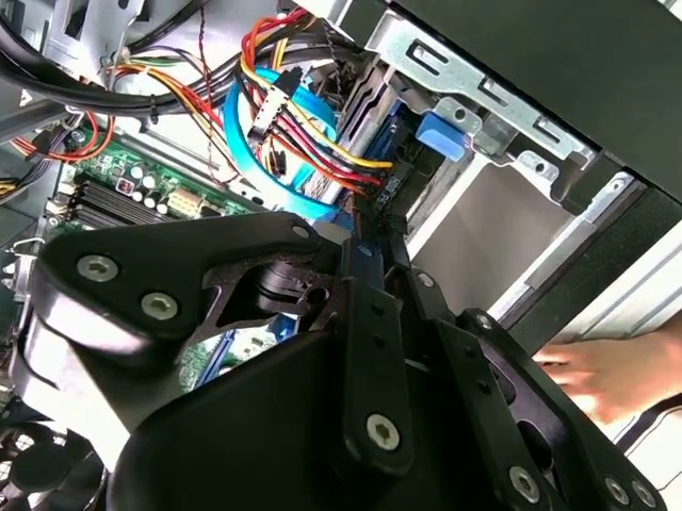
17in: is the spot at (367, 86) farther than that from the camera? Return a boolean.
False

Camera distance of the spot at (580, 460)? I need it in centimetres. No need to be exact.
8cm.

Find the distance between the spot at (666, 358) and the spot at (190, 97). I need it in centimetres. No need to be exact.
45cm.

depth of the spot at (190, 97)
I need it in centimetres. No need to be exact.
22cm.

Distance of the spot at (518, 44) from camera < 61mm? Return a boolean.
False

